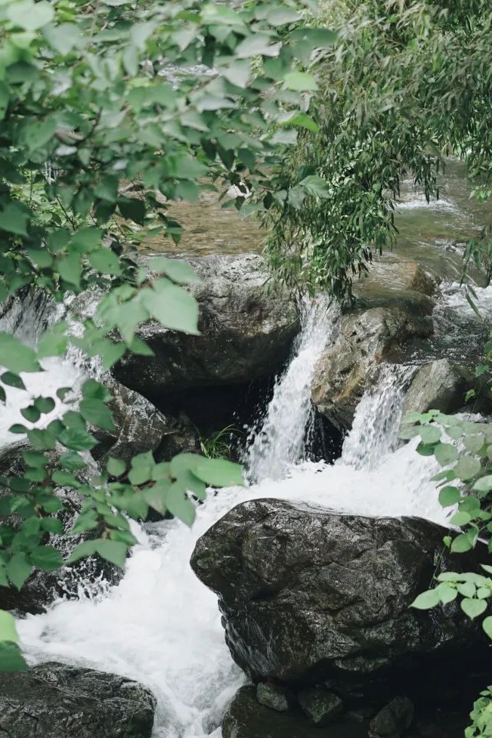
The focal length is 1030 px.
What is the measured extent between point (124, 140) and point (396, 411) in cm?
570

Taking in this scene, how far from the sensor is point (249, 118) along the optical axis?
2965 mm

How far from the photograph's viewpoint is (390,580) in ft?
20.1

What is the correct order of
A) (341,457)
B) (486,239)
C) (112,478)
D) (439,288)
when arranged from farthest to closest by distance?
(439,288) → (341,457) → (486,239) → (112,478)

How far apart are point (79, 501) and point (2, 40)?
19.3 ft

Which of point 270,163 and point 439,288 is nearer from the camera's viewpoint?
point 270,163

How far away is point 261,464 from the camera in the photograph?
30.6 feet

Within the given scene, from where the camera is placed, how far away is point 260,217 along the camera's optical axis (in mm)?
7840

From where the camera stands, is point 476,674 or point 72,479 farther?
point 476,674

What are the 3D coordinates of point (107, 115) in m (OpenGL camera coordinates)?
(-0.35, 0.63, -2.57)

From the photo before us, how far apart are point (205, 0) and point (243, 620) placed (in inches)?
180

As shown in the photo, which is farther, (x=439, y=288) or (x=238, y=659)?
(x=439, y=288)

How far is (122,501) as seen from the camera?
9.09ft

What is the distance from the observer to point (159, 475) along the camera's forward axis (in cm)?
263

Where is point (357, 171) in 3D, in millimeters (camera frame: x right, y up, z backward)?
(732, 1305, -6725)

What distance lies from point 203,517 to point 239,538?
228 centimetres

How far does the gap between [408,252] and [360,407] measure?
3005 millimetres

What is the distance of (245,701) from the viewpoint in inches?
262

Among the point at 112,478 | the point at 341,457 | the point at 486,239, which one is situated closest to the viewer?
the point at 112,478

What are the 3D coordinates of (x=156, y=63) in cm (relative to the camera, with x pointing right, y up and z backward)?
(-24, 83, -277)

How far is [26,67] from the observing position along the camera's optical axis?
2377mm

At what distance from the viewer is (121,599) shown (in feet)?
26.3

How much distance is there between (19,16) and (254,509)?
15.5 ft
